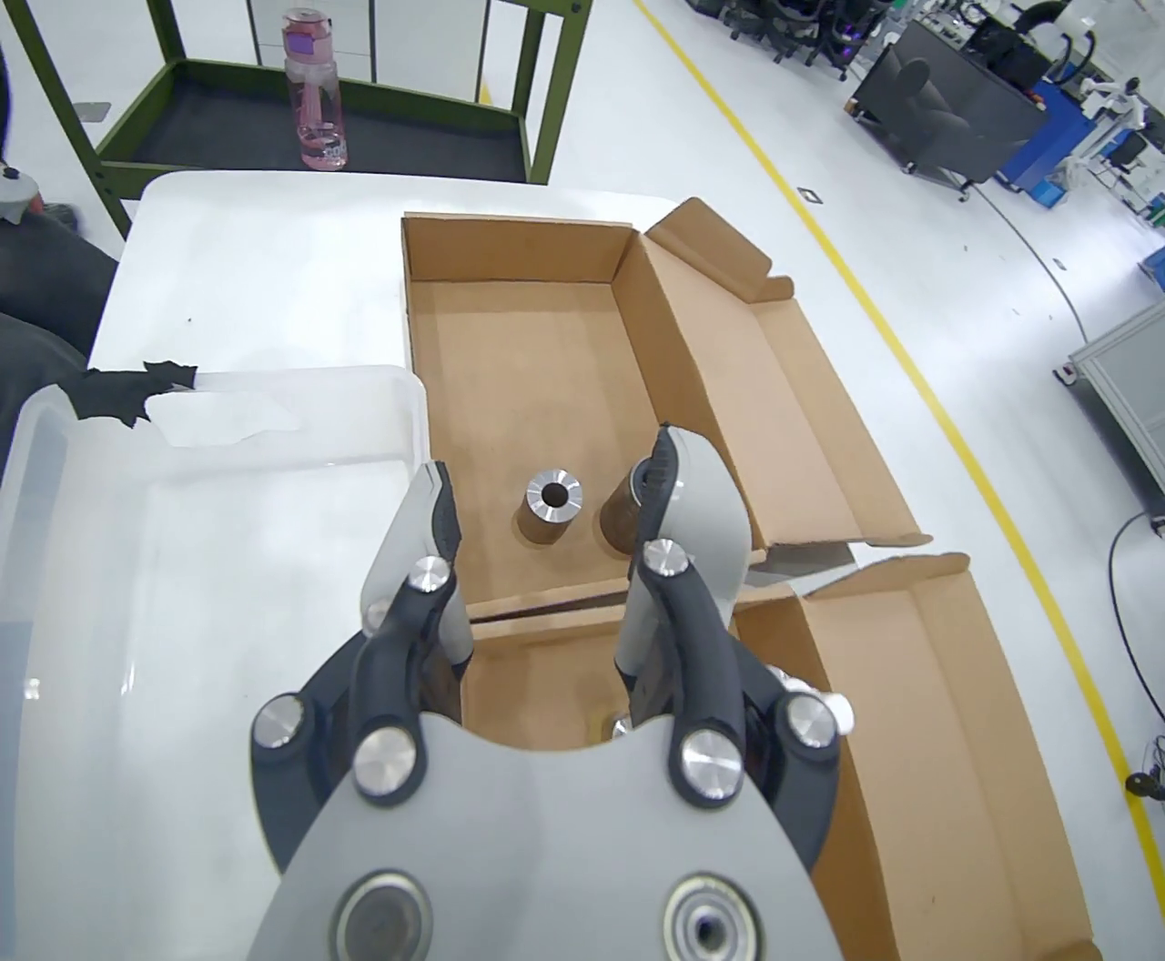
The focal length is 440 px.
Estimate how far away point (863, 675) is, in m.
0.280
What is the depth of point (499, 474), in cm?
34.1
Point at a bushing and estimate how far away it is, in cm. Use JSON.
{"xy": [551, 501], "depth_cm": 30.4}
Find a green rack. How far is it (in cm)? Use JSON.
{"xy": [271, 146], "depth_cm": 71.4}
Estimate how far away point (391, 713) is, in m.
0.064
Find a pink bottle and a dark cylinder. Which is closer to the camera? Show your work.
Pink bottle: pixel (315, 93), depth ≈ 62.8 cm
Dark cylinder: pixel (623, 520), depth ≈ 30.0 cm
Comparison: 30.0 < 62.8
Closer to the camera: dark cylinder
